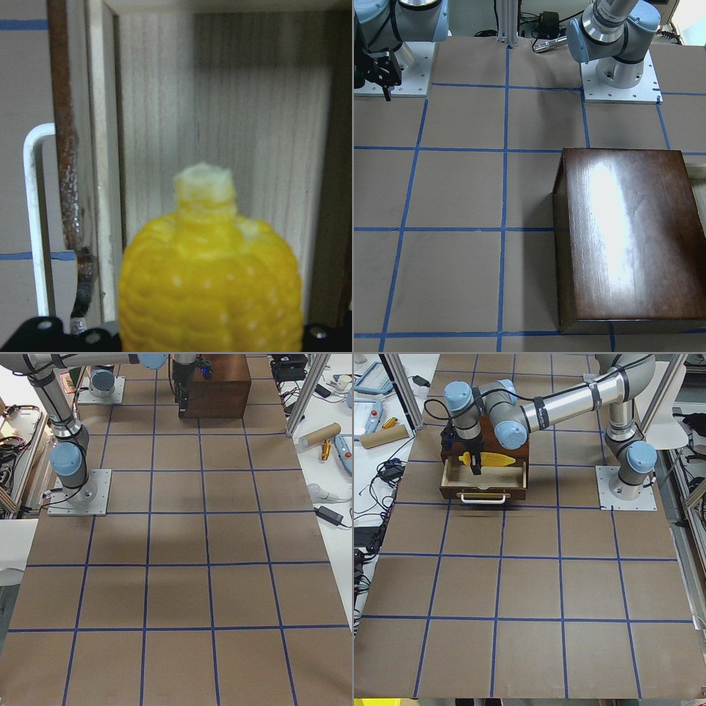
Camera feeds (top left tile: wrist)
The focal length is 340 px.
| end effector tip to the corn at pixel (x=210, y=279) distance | 2.7 in |
